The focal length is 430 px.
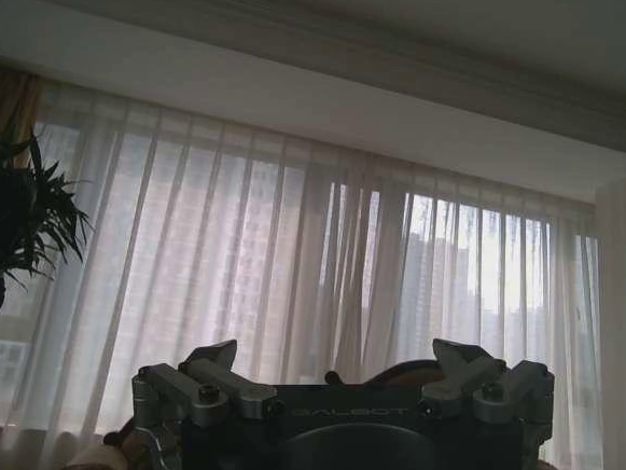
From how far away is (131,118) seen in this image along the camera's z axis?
252.1 centimetres

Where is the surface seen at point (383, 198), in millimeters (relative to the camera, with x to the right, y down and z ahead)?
(462, -238, 2811)

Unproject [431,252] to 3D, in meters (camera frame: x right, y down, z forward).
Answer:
(0.785, 0.118, 2.804)

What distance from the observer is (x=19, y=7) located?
1717 mm

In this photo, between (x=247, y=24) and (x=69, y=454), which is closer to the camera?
(x=247, y=24)

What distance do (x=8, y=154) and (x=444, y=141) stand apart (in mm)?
2003

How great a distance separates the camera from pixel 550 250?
301.1cm

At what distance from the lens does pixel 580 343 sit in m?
2.905

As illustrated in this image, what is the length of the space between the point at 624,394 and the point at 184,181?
265.9 centimetres

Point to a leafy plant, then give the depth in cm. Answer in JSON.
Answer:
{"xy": [12, 222], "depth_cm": 155.4}

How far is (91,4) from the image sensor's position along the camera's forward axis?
1692 millimetres

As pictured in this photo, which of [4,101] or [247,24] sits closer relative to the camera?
[247,24]

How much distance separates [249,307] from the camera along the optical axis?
7.995 ft

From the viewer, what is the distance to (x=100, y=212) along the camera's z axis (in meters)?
2.367

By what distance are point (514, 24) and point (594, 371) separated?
7.919 feet

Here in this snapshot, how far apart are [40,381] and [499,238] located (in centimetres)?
289.5

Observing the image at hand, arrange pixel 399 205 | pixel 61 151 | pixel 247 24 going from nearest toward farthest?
1. pixel 247 24
2. pixel 61 151
3. pixel 399 205

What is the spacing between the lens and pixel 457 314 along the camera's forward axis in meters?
2.746
